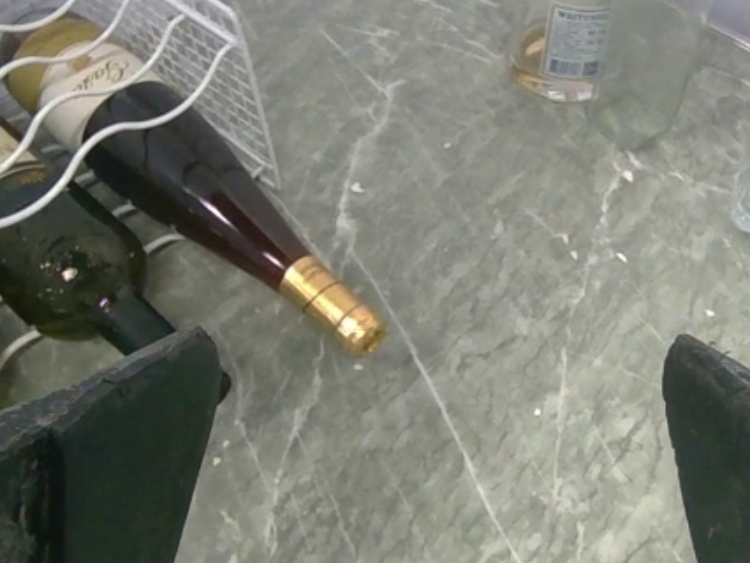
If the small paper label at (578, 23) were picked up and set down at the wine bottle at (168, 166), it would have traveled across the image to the left.
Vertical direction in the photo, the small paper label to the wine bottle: down.
